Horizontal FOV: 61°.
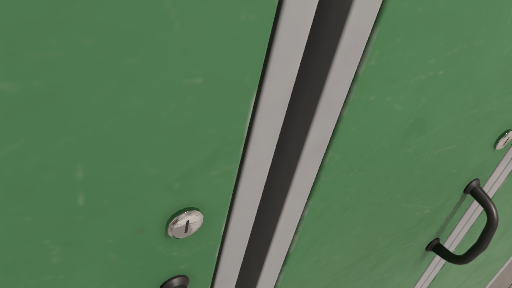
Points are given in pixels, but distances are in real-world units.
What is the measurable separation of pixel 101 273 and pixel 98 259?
0.013 metres

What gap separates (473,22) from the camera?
0.268 m

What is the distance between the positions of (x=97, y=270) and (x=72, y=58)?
126 millimetres

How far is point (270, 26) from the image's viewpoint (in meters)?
0.192

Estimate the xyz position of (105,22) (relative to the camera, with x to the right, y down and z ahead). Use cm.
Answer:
(-5.3, -4.3, 15.4)

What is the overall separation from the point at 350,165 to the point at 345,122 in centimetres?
4.5

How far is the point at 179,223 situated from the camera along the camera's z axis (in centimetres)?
23.6

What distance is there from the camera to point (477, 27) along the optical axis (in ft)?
0.896

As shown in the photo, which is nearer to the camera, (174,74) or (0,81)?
(0,81)

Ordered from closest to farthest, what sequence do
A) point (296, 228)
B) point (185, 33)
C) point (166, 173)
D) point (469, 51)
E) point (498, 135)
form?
point (185, 33) → point (166, 173) → point (469, 51) → point (296, 228) → point (498, 135)

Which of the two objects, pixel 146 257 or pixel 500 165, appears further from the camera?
pixel 500 165

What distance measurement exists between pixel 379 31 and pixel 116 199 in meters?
0.159

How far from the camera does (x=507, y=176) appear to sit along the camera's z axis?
1.586ft

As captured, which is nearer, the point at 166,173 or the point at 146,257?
the point at 166,173

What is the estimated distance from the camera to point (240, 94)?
207mm

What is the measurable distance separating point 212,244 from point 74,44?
0.520ft

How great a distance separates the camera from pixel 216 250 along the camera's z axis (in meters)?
0.278

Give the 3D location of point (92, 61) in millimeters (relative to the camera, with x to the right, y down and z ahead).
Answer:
(-60, -30, 160)

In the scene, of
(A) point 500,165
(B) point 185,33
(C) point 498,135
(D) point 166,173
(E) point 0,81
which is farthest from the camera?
(A) point 500,165

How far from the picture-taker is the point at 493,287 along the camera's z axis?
152.9 centimetres

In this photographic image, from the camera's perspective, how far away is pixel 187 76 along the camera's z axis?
18.5 cm

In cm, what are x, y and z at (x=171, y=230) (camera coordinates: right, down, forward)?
(-4.6, 4.7, 23.7)

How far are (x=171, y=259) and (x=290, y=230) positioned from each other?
3.59 inches
